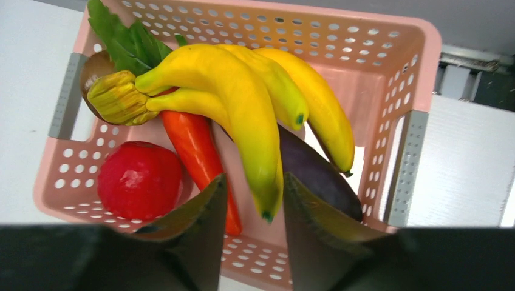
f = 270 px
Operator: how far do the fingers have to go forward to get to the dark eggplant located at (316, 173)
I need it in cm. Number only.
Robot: 4.1
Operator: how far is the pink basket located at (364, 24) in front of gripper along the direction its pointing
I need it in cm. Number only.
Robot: 11.3
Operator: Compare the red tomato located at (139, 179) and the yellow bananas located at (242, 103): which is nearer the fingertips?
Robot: yellow bananas
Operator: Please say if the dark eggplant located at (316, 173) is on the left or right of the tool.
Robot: right
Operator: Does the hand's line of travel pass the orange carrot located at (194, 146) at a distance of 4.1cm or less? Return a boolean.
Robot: False
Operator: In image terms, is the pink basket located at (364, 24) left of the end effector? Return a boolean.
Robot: False
